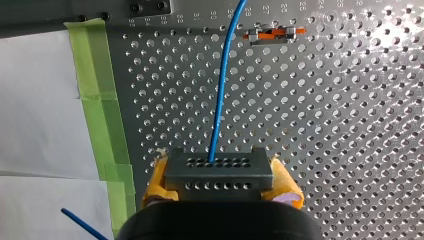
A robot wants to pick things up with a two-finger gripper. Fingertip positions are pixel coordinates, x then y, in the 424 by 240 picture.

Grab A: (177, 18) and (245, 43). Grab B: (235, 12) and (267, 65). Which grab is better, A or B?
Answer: B

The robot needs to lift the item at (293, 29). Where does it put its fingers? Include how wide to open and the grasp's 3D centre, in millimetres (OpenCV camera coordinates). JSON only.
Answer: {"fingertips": [[266, 54], [267, 13]], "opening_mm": 29, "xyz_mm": [40, -70, 224]}

